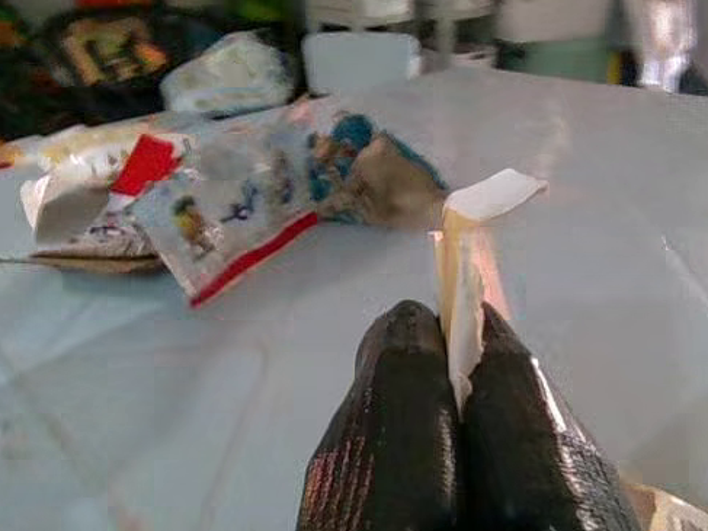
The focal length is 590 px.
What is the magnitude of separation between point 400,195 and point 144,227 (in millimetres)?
149

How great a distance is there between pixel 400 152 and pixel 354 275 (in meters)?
0.082

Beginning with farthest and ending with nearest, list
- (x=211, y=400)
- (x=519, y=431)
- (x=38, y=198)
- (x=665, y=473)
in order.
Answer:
(x=38, y=198) → (x=211, y=400) → (x=665, y=473) → (x=519, y=431)

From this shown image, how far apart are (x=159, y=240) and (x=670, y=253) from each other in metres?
0.292

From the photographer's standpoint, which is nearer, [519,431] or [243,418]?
[519,431]

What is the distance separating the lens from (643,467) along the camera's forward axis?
207 millimetres

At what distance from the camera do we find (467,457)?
0.064 m

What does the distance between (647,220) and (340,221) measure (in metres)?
0.208

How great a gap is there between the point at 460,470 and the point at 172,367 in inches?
9.19

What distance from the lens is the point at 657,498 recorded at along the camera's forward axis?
0.594 feet

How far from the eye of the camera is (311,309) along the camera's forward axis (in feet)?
1.010

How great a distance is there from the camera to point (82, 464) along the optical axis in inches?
8.87

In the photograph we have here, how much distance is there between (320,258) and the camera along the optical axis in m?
0.355

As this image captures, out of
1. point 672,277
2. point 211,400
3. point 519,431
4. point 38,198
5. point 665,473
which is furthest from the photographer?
point 38,198

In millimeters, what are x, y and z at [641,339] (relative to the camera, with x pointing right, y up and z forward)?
(135, -35, 269)

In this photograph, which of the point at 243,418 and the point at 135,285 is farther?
the point at 135,285

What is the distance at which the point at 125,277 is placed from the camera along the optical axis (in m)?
0.348

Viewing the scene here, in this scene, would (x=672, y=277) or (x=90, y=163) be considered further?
(x=90, y=163)

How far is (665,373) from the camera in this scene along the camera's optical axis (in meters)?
0.249

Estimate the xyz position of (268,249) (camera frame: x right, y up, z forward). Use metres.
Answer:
(-0.051, 0.010, 0.357)

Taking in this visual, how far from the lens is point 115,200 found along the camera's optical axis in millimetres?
409

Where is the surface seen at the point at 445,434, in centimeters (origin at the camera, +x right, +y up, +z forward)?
(1.0, -1.8, 6.3)
